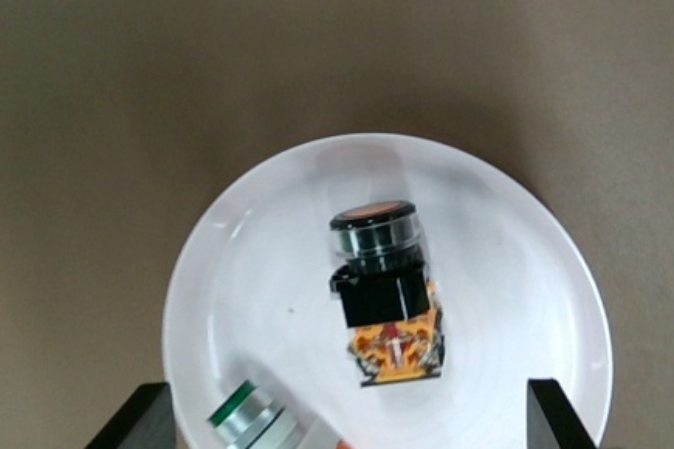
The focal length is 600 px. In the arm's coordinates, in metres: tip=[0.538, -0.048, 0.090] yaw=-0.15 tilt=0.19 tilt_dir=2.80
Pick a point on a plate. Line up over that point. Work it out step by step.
Plate: pixel (512, 215)
Where the gripper would land: (390, 317)
Offset right in the image ~ 0.046 m
Offset up in the image ~ 0.036 m
Image right, in the arm's axes = (cos(yaw), sin(yaw)) = (cos(-0.15), sin(-0.15)) = (0.989, -0.149)
Image up, in the arm's axes = (-sin(yaw), cos(yaw)) = (0.149, 0.989)
Move = offset right * image right + offset up * image up = 0.046 * (0.989, -0.149) + 0.036 * (0.149, 0.989) = (0.051, 0.029) m
New position = tip + move = (0.538, -0.048) + (0.051, 0.029) = (0.589, -0.019) m
Distance to move = sqrt(0.051**2 + 0.029**2) = 0.059 m
Lined up before the move (within 0.02 m)? 0.059 >= 0.02, so no
